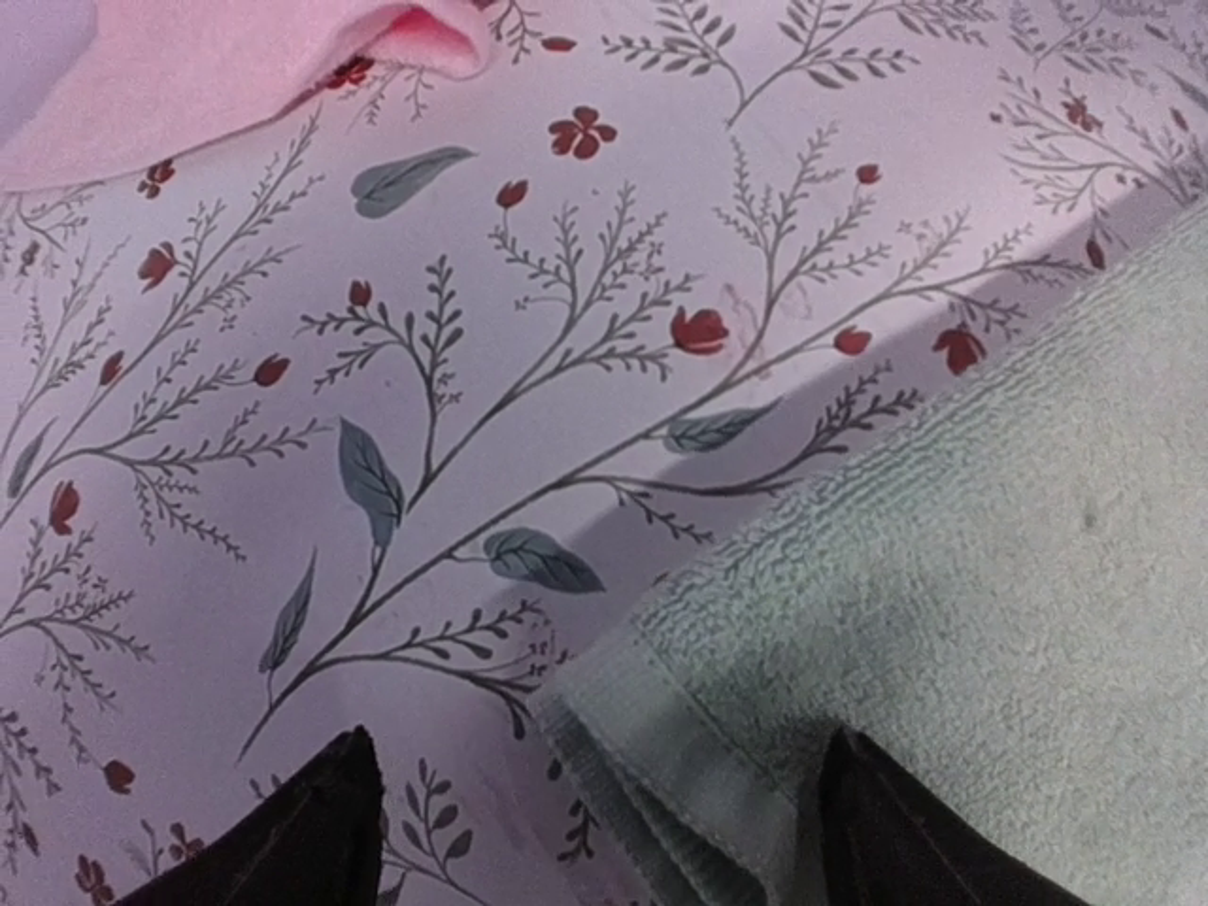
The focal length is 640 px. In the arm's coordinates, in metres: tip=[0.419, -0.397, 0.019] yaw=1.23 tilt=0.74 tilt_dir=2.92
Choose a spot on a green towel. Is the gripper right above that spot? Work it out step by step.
Green towel: pixel (984, 595)
Going straight down, the gripper lands at: (606, 759)
Offset right in the image ≈ 0.069 m
Offset up in the image ≈ 0.024 m
Image right, in the arm's axes = (cos(yaw), sin(yaw)) = (cos(1.23), sin(1.23)) = (0.334, 0.942)
Image up, in the arm's axes = (-sin(yaw), cos(yaw)) = (-0.942, 0.334)
Move = offset right · image right + offset up · image up = 0.069 · (0.334, 0.942) + 0.024 · (-0.942, 0.334) = (0.000, 0.073) m
New position = tip + move = (0.419, -0.397) + (0.000, 0.073) = (0.419, -0.324) m
Length of the move = √(0.000² + 0.073²) = 0.073 m
Lined up (within 0.02 m)? 0.073 ≥ 0.02, so no
